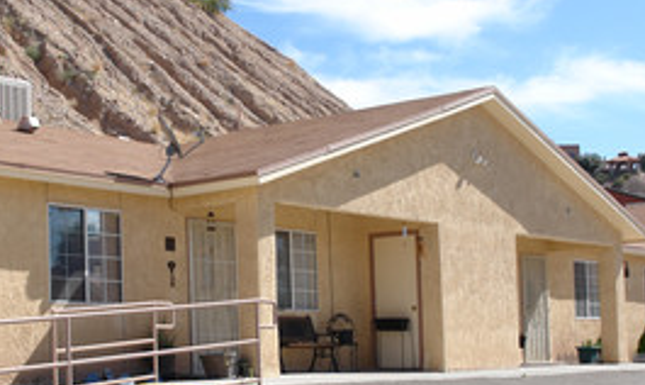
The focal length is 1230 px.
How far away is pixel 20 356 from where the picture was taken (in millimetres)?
15137

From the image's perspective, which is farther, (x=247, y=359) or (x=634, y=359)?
(x=634, y=359)

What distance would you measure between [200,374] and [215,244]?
216 centimetres

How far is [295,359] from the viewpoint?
19287 mm

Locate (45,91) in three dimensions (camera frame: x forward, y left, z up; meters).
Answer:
(42.22, 9.58, 3.49)

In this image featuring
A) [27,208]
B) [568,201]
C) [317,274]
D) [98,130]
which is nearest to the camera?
[27,208]

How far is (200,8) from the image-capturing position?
192 feet

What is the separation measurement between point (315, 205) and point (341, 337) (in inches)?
120

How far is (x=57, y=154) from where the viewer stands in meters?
16.8

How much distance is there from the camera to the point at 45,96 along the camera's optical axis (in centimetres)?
4163

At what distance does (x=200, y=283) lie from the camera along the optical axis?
1777 cm

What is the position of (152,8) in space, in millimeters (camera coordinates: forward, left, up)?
(54776, 7622, 8213)

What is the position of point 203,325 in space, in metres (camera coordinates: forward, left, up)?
(17.69, 1.72, -1.91)

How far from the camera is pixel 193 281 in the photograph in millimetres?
17639

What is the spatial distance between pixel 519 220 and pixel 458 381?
5529mm

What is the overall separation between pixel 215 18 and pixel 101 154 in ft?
134

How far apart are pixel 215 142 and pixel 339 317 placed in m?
4.19

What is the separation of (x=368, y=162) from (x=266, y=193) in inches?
97.9

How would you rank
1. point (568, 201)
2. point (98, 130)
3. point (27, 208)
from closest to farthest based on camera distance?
1. point (27, 208)
2. point (568, 201)
3. point (98, 130)

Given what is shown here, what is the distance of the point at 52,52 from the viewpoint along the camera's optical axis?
44610 mm

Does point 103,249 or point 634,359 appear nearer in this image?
point 103,249

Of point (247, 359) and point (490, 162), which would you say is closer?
point (247, 359)

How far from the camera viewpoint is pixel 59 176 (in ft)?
50.5
